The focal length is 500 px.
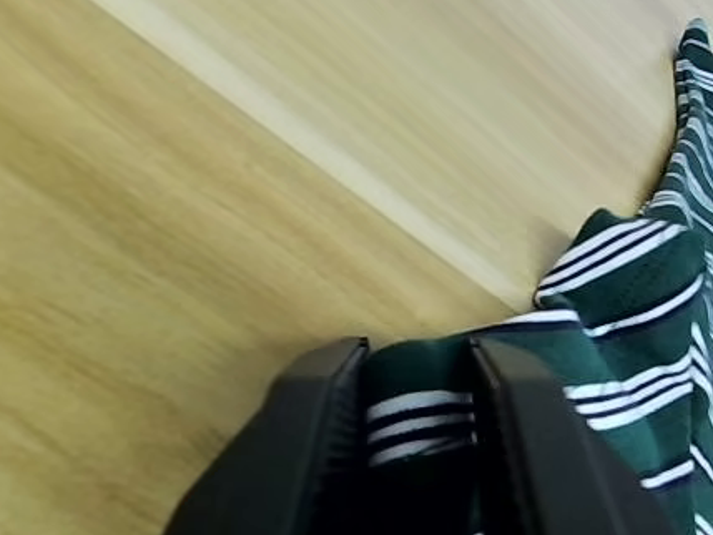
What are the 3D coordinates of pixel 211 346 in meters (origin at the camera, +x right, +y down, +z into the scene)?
(-0.025, 0.014, 0.090)

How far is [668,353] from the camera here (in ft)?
0.41

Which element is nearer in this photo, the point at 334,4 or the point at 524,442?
the point at 524,442

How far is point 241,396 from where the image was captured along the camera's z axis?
8.9cm

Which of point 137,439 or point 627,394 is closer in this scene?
point 137,439

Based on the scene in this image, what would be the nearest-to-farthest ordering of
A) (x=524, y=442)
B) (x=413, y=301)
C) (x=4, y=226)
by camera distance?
(x=524, y=442)
(x=4, y=226)
(x=413, y=301)

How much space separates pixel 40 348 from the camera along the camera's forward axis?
7.9 centimetres

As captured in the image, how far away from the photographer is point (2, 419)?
2.87 inches

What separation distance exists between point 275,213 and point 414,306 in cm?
3.6

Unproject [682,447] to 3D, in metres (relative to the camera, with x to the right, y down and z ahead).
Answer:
(0.081, 0.045, 0.117)

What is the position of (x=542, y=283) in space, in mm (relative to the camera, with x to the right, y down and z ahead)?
(51, 4, 132)

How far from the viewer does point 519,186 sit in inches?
5.80

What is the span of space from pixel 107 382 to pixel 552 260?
0.11 m

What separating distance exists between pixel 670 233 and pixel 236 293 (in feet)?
0.42

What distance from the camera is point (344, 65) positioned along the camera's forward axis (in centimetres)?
13.7

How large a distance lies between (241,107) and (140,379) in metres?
0.06

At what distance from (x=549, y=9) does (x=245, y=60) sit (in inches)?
5.97

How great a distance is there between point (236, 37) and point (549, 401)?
0.349 feet

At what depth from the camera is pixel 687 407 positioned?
0.12 meters

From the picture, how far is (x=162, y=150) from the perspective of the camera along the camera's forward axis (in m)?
0.10

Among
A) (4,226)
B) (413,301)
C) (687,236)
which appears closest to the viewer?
(4,226)

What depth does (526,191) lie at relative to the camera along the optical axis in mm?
148
